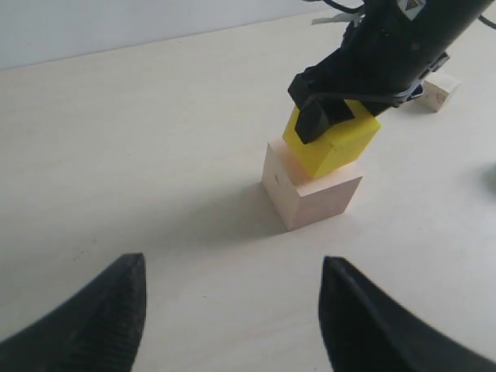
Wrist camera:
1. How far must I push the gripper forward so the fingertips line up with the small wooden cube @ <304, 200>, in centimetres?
Approximately 29.0 cm.
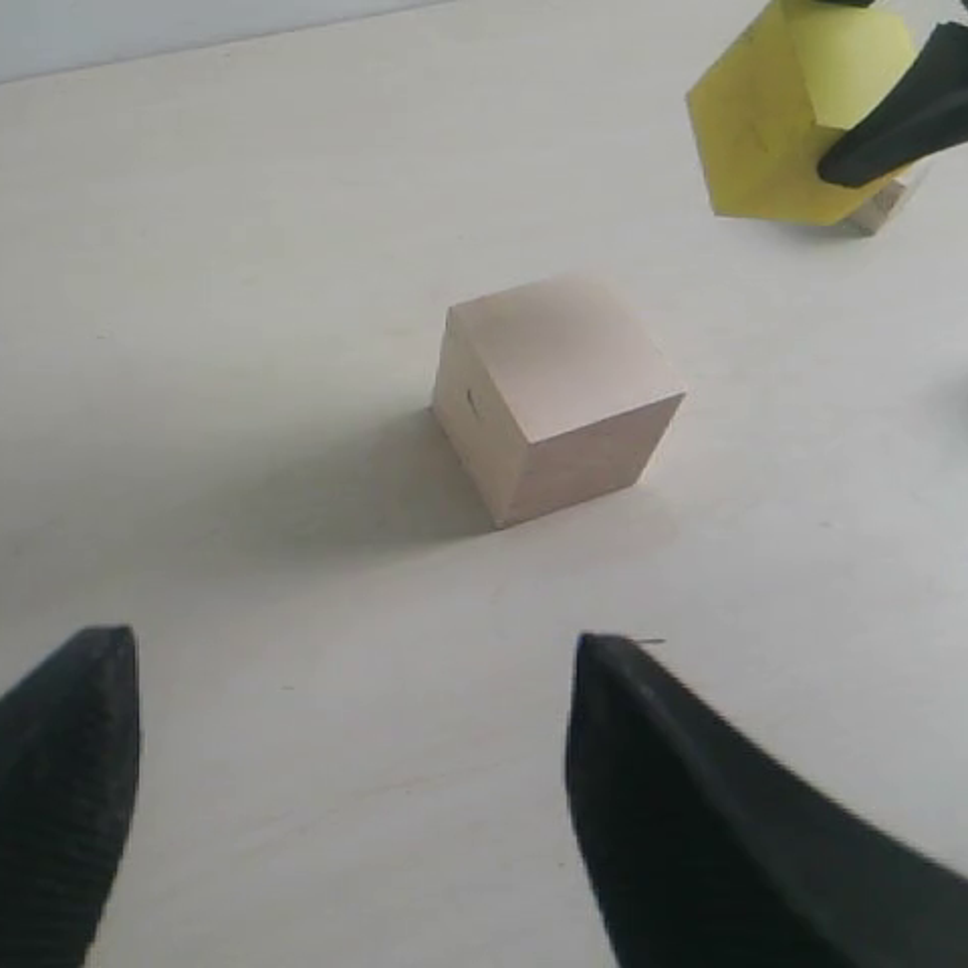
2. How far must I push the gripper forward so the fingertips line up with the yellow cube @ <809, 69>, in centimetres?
Approximately 23.9 cm.
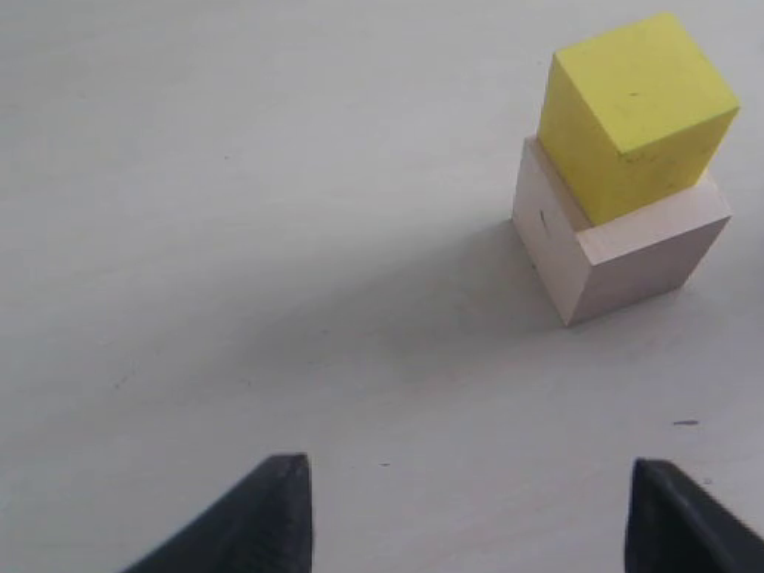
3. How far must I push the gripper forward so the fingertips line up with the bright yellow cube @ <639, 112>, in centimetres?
Approximately 21.6 cm.
